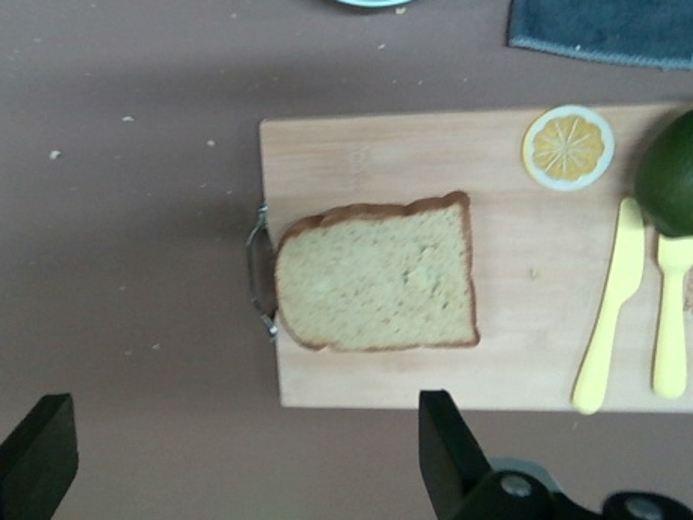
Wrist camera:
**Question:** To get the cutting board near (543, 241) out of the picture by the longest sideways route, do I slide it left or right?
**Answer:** left

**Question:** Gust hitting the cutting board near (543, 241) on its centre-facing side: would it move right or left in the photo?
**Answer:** right

